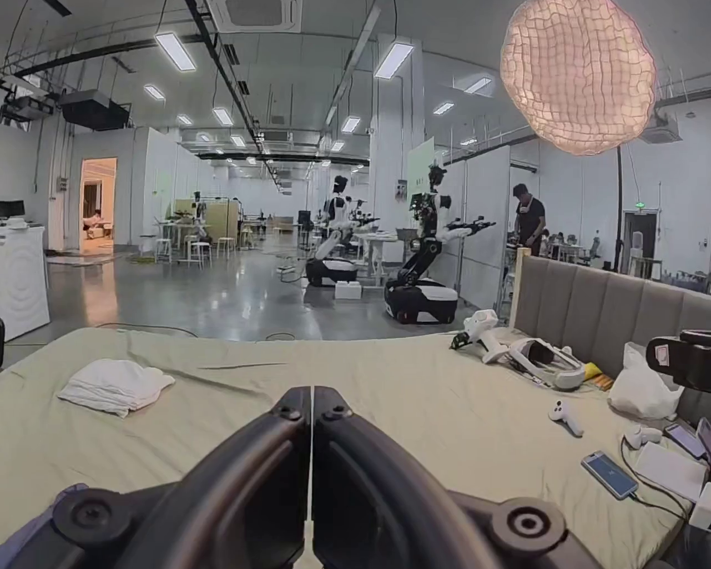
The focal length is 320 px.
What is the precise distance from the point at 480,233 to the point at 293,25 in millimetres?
3233

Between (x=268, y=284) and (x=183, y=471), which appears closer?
(x=183, y=471)

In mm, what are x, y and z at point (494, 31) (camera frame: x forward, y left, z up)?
(4570, -3007, 4917)

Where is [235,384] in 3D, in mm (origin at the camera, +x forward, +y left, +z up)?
(803, 326, -283)

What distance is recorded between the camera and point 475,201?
11.140 feet

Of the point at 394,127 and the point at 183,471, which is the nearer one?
the point at 183,471

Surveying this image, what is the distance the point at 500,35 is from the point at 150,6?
686.2 cm

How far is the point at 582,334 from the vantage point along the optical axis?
3.300 ft

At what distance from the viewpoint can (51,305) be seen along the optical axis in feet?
7.396

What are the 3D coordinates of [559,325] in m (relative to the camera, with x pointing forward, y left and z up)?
(1.128, -0.841, -0.179)

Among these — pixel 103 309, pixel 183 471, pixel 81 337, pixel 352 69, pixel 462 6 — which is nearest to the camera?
pixel 183 471

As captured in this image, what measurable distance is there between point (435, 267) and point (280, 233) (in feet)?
13.865

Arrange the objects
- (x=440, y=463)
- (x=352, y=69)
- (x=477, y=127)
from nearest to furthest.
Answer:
1. (x=440, y=463)
2. (x=352, y=69)
3. (x=477, y=127)

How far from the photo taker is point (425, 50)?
5794 millimetres

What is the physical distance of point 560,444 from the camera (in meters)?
0.596

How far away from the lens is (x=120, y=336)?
3.209 feet

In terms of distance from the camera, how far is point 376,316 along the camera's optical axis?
3.191 m

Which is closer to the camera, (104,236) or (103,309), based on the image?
(103,309)

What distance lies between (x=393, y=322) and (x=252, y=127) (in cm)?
655.2

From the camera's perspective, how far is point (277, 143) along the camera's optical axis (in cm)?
753.3

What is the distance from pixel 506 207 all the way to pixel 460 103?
647.6 centimetres

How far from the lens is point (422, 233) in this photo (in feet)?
10.104

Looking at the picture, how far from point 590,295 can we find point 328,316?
2.460 m
